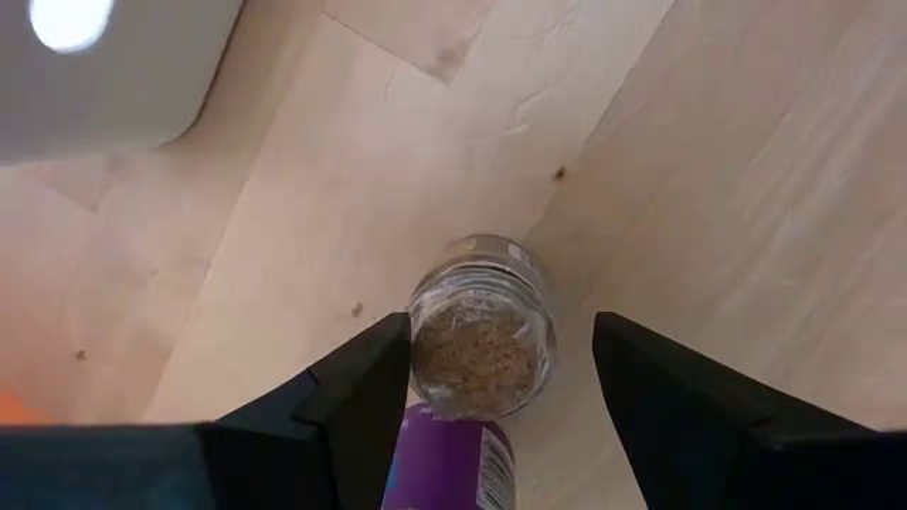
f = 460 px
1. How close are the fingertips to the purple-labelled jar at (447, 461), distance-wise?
41 mm
